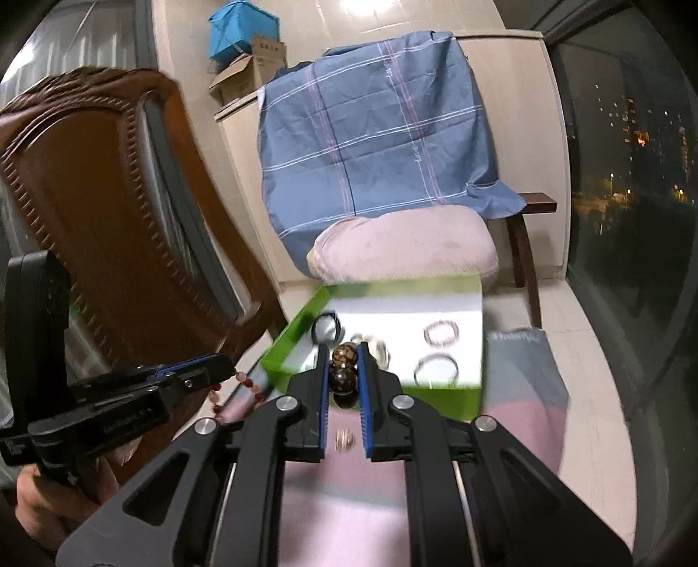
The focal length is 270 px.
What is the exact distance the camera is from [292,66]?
1.17 metres

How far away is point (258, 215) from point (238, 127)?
1.609 ft

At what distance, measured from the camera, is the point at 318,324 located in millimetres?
462

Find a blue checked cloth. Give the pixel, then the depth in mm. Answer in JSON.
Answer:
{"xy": [374, 144], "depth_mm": 924}

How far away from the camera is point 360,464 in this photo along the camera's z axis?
23.9 cm

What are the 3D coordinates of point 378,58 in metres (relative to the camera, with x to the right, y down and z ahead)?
(0.125, -0.846, 0.743)

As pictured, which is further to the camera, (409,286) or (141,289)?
(409,286)

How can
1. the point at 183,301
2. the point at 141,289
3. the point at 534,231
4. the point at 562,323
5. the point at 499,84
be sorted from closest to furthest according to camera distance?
the point at 141,289 < the point at 183,301 < the point at 499,84 < the point at 562,323 < the point at 534,231

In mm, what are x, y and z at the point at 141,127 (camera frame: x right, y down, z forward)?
(-303, -232, 261)

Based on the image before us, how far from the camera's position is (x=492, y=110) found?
0.73 metres

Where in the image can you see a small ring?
(344, 437)

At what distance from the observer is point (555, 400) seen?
0.22 meters

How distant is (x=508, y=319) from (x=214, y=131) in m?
1.63

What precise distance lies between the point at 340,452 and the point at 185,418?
0.656ft

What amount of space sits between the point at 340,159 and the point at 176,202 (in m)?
0.80

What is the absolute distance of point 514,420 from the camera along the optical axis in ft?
0.70

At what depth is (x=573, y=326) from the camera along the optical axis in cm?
73.4

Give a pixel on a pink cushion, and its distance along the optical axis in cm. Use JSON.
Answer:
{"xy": [405, 248], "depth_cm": 49.3}

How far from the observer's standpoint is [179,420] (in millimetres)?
258

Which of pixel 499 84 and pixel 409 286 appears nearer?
pixel 409 286

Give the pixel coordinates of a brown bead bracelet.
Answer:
[343,366]
